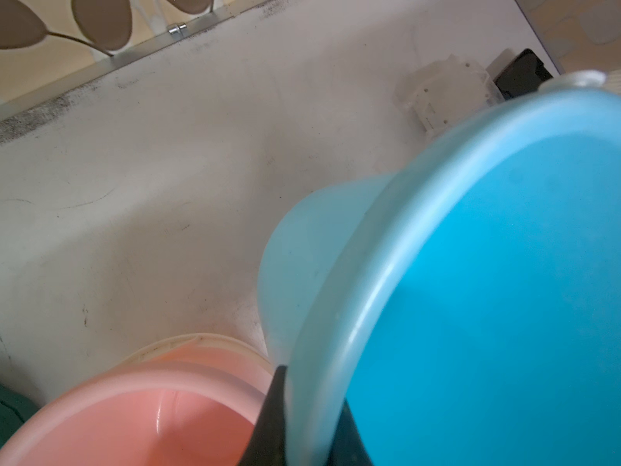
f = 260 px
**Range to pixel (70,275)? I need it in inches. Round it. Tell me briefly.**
Along the camera's viewing axis, pixel (70,275) is 13 in out.

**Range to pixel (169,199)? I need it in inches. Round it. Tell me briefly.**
Along the camera's viewing axis, pixel (169,199) is 14 in out.

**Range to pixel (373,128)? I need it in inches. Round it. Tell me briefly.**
Along the camera's viewing axis, pixel (373,128) is 15 in out.

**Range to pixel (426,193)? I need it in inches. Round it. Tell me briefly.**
Along the camera's viewing axis, pixel (426,193) is 2 in out.

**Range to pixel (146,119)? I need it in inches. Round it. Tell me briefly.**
Along the camera's viewing axis, pixel (146,119) is 14 in out.

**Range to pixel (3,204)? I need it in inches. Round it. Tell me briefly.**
Along the camera's viewing axis, pixel (3,204) is 13 in out.

